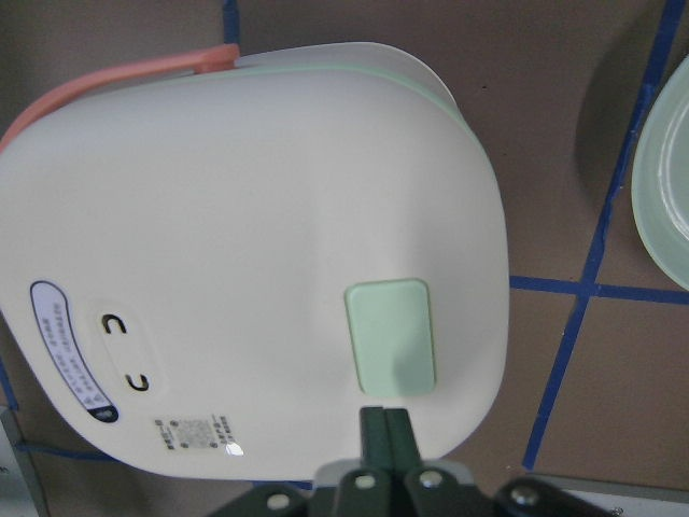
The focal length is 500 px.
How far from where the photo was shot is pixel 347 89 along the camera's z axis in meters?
0.142

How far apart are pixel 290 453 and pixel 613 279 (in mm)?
258

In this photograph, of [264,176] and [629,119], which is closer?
[264,176]

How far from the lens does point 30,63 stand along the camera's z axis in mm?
319

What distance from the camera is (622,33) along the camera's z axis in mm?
270

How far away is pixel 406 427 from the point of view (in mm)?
143

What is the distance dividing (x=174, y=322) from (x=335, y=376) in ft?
0.184

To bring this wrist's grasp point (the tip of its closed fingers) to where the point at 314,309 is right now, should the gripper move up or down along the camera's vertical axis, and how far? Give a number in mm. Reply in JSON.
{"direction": "up", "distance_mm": 43}

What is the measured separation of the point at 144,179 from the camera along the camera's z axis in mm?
145

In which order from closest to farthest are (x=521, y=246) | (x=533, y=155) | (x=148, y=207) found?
(x=148, y=207)
(x=533, y=155)
(x=521, y=246)

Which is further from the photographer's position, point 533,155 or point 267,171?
point 533,155

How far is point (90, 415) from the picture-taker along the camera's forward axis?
0.191 m

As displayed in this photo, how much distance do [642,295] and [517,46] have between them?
0.626 feet

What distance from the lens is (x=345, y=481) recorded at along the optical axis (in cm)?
11.4

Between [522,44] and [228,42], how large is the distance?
17.1cm

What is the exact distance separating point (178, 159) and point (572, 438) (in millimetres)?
398

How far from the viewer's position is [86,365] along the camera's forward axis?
0.177m

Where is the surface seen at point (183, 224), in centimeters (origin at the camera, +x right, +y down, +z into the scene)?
(-5.0, -0.9, 14.8)

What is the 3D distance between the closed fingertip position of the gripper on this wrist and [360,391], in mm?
19

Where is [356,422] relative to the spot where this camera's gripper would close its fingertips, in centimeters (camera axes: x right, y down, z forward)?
(-0.9, 0.0, 1.9)

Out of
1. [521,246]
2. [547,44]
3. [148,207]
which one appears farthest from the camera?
[521,246]

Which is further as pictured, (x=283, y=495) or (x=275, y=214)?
(x=275, y=214)

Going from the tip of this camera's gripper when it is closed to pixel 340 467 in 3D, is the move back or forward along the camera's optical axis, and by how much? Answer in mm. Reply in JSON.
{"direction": "back", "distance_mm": 35}

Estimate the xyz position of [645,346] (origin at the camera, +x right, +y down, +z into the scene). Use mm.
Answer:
(214, 66, 361)

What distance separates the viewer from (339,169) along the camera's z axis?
13.8 centimetres

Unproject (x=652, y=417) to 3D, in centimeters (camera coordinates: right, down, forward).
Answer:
(23.8, 12.8, 39.0)

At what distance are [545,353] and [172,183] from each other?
31.8cm
